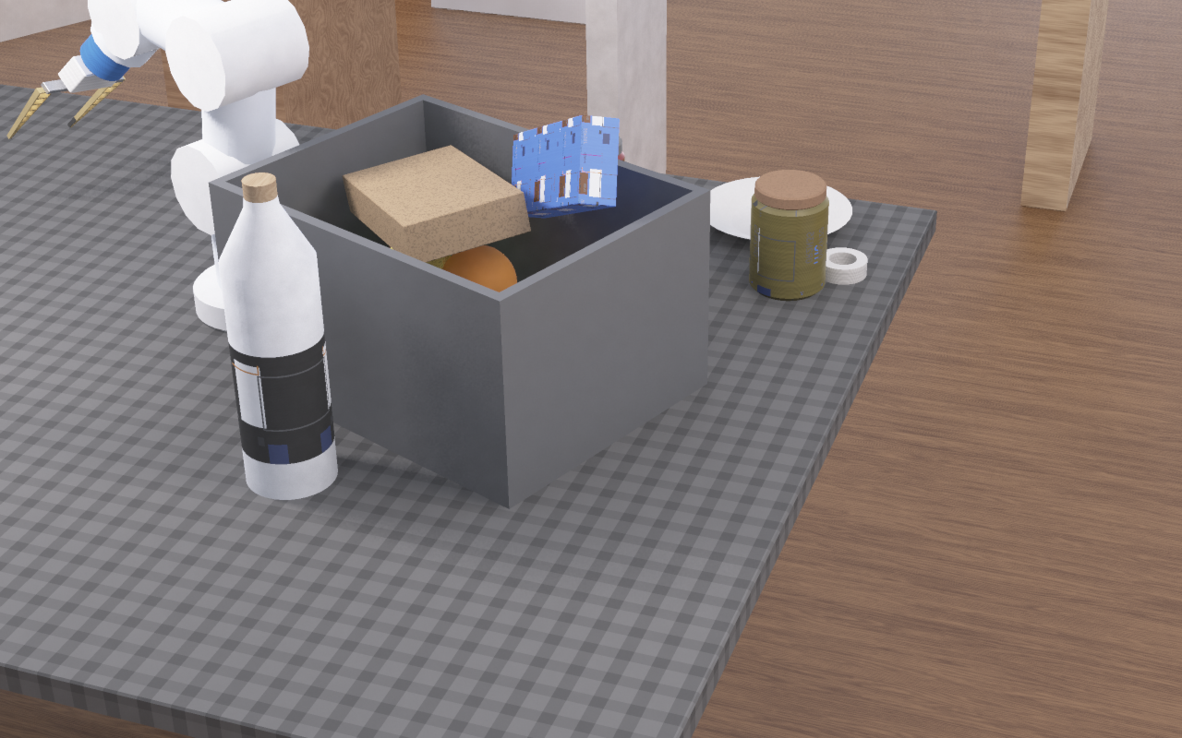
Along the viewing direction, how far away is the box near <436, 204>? 1.86 m
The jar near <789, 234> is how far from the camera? 2.08 m
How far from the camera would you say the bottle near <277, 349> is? 1.72 m
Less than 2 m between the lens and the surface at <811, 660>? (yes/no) no
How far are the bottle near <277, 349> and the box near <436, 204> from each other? 0.24 m
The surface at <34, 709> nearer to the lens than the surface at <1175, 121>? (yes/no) yes
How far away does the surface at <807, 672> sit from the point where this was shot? 2.56 m
